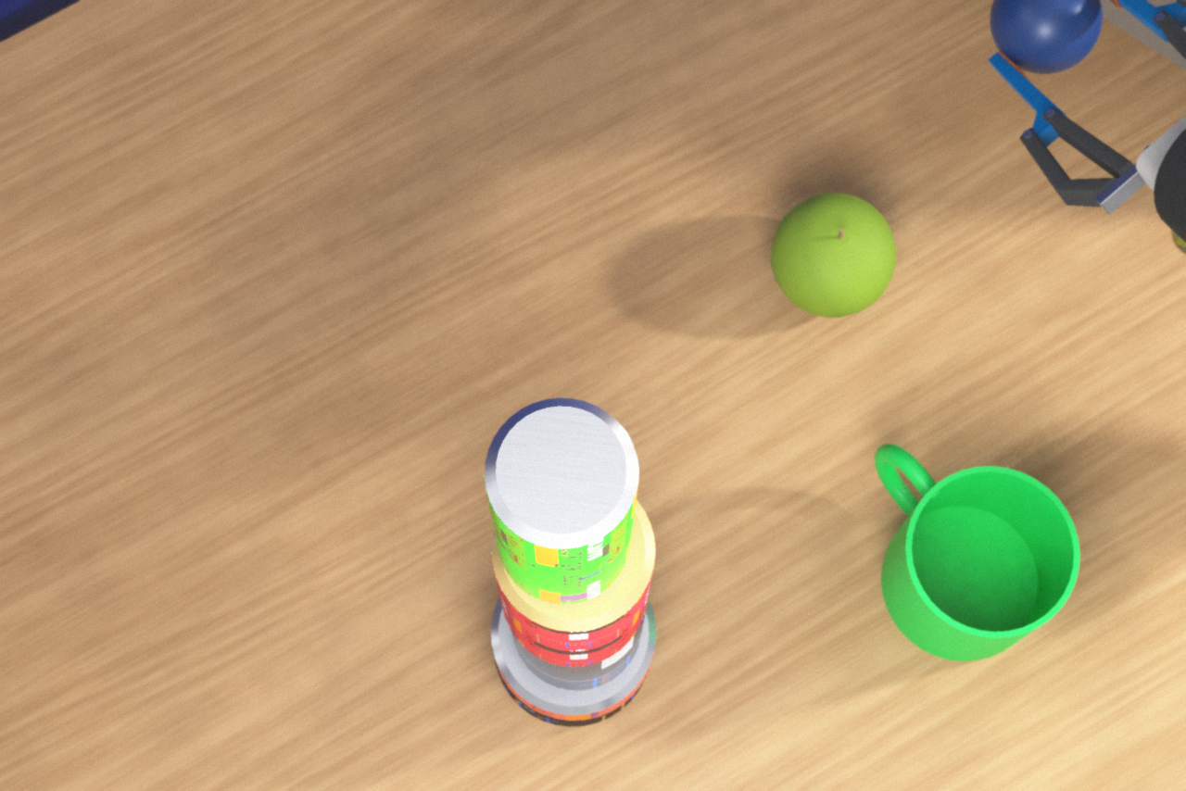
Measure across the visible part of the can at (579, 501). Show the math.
True size ≈ 5.0 cm
Edges: (488, 501), (635, 501)
Size in the image = 635 - 488 = 147 px
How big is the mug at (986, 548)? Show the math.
True size ≈ 10.2 cm
Edges: (885, 554), (1077, 544)
Size in the image = √((1077 - 885)² + (554 - 544)²) = 192 px
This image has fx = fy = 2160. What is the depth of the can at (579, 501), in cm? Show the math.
Distance from the camera = focal length × true size / size in the image = 2160 × 5.0 / 147 = 73.5 cm
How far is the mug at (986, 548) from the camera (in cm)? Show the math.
Distance from the camera = focal length × true size / size in the image = 2160 × 10.2 / 192 = 114.8 cm
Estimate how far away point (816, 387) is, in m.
1.211
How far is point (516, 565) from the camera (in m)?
0.809
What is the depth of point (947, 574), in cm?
118.2
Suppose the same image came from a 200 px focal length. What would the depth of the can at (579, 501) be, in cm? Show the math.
Distance from the camera = focal length × true size / size in the image = 200 × 5.0 / 147 = 6.8 cm
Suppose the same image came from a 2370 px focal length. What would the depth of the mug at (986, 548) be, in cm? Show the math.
Distance from the camera = focal length × true size / size in the image = 2370 × 10.2 / 192 = 125.9 cm
